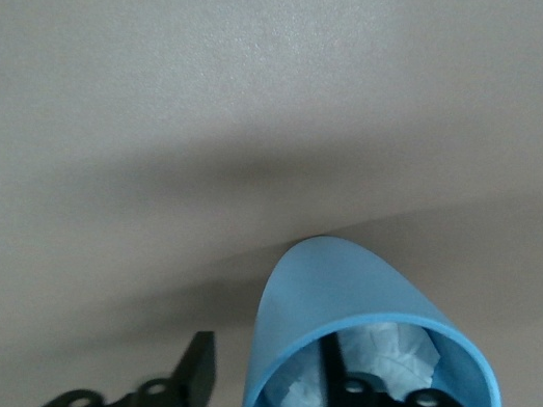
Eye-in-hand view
Seen from the camera, of point x=418, y=216 and point x=399, y=305 the further one is point x=418, y=216.
Seen from the camera, of point x=432, y=49 and point x=448, y=342 the further one is point x=432, y=49.
Seen from the camera, of point x=212, y=322 and point x=129, y=42 the further one is point x=212, y=322.
Point x=418, y=216 and point x=212, y=322 are 12.5 cm apart.
Point x=129, y=42 and point x=432, y=49 are 14.3 cm apart.
Measured in 3D, the distance from point x=448, y=342 to point x=399, y=305 is 3.9 cm.
Measured from the camera, point x=140, y=210 is 20.5 cm away.
